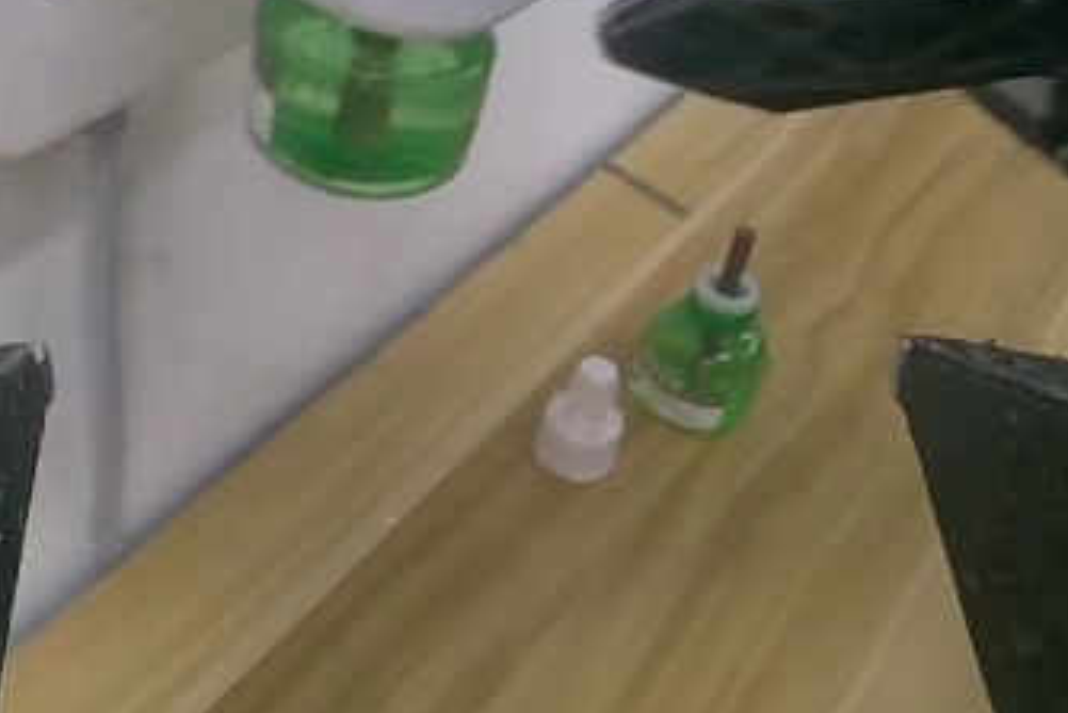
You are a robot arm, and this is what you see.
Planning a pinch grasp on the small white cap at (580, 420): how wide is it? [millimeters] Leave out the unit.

26

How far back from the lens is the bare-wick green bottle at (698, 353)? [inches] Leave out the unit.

17.0

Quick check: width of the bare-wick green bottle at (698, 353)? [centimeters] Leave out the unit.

3.7

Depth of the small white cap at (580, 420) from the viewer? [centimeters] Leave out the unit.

41.2

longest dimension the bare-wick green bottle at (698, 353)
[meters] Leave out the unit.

0.073

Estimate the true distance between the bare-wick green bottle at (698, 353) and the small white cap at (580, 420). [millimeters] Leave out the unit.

51

